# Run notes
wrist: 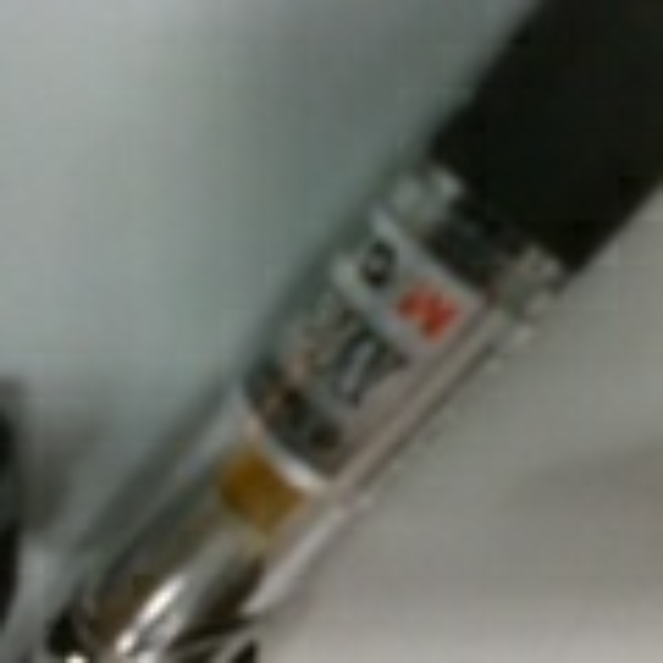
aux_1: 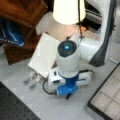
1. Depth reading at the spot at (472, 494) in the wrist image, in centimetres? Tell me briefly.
Estimated at 6.5 cm.
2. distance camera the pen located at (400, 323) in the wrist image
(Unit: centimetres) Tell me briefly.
About 4.7 cm from the camera.
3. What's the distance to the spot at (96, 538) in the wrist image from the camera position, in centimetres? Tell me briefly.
Roughly 6.6 cm from the viewpoint.
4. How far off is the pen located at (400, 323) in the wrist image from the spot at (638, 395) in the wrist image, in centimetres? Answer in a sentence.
I'd say 2.4 cm.
